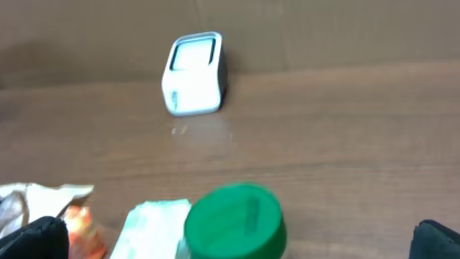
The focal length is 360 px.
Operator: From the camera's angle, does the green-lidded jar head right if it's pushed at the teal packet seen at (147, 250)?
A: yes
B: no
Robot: B
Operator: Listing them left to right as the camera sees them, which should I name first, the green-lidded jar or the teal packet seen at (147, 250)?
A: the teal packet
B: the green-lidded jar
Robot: A
